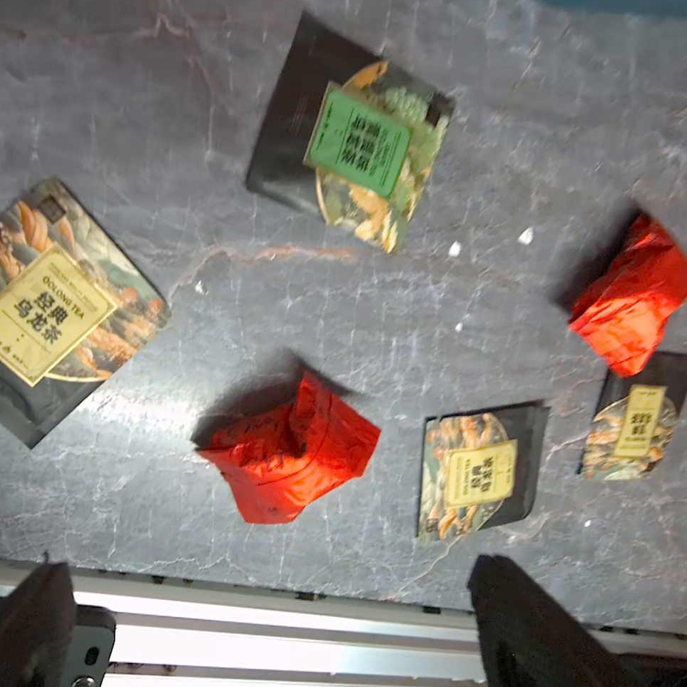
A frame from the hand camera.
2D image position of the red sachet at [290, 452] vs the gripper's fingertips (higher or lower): Higher.
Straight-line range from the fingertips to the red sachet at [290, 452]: 12.8 cm.
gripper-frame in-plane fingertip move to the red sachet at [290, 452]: Right: 0.8 cm, down: 6.7 cm.
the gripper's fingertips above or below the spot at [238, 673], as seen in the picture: Above.
